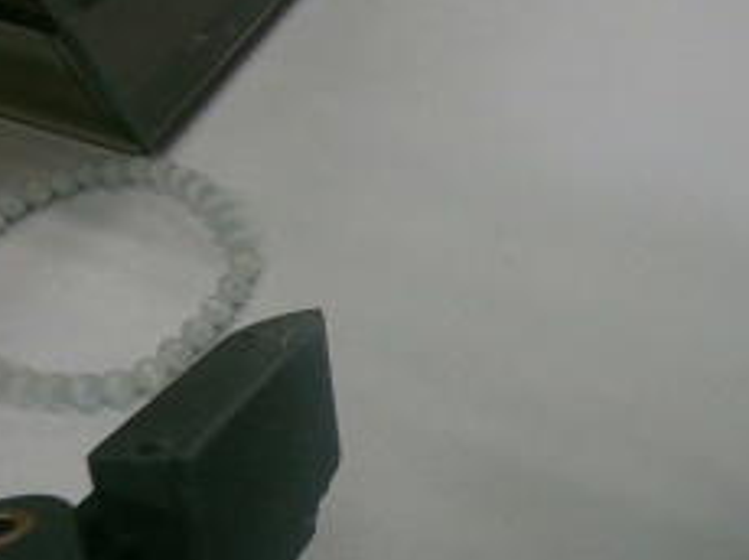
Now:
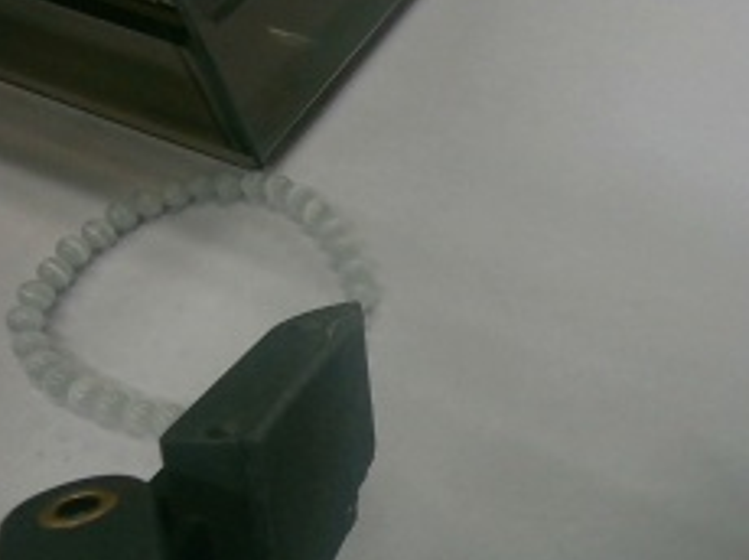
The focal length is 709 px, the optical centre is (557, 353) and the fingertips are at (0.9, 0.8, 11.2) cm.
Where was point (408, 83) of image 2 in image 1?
[295, 71]
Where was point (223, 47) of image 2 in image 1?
[93, 34]
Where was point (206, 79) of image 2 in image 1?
[80, 66]
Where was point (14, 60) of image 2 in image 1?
out of view
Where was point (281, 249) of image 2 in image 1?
[169, 228]
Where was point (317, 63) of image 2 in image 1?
[201, 54]
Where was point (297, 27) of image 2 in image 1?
[175, 18]
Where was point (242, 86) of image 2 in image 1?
[121, 74]
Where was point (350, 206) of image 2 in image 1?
[237, 186]
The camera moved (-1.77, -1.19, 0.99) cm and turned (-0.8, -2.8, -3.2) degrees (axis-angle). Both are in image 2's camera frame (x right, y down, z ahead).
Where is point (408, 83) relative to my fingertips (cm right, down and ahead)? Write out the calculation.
Same point in image 1: (295, 71)
Lens distortion: small
Without the rotation = (295, 71) rotated by (0.8, 2.8, 3.2) degrees = (348, 51)
Disparity in x = 348 - 408 = -60 px
Pixels from centre = 348 - 557 = -209 px
Depth = (focal length * move right - pixels from centre * move ahead) / disparity = (709 * (-1.77) - (-209) * 0.99) / (-60) = (-1254.93 - (-206.91)) / (-60) = -1048.02 / (-60) = 17.5 cm
Right of the camera = (x - centre x) * depth / focal length = (408 - 557) * 17.5 / 709 = -3.7 cm
Down from the camera = (y - centre y) * depth / focal length = (83 - 353) * 17.5 / 709 = -6.7 cm
From the fingertips = (right, down, depth) - fingertips = (-3.7, -6.7, 17.5) - (0.9, 0.8, 11.2) = (-4.6, -7.5, 6.3) cm
If I closed now, would that point be between the fingertips? no
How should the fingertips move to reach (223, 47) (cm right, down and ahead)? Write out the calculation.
Same point in image 1: (93, 34)
Lens distortion: small
Without the rotation = (93, 34) rotated by (0.8, 2.8, 3.2) degrees = (156, 8)
Disparity in x = 156 - 223 = -67 px
Pixels from centre = 156 - 557 = -401 px
Depth = (focal length * move right - pixels from centre * move ahead) / disparity = (709 * (-1.77) - (-401) * 0.99) / (-67) = (-1254.93 - (-396.99)) / (-67) = -857.94 / (-67) = 12.8 cm
Right of the camera = (x - centre x) * depth / focal length = (223 - 557) * 12.8 / 709 = -6.0 cm
Down from the camera = (y - centre y) * depth / focal length = (47 - 353) * 12.8 / 709 = -5.5 cm
From the fingertips = (right, down, depth) - fingertips = (-6.0, -5.5, 12.8) - (0.9, 0.8, 11.2) = (-6.9, -6.3, 1.6) cm
If I closed now, would that point be between the fingertips? no
